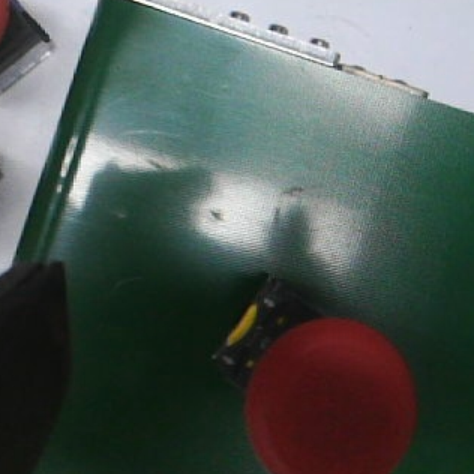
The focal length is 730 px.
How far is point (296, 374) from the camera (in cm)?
16.4
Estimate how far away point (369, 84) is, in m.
0.242
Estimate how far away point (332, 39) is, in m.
0.311
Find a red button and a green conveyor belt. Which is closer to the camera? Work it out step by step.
Red button: pixel (332, 407), depth ≈ 16.3 cm
Green conveyor belt: pixel (452, 201), depth ≈ 24.4 cm
Depths: 16.3 < 24.4
Closer: red button
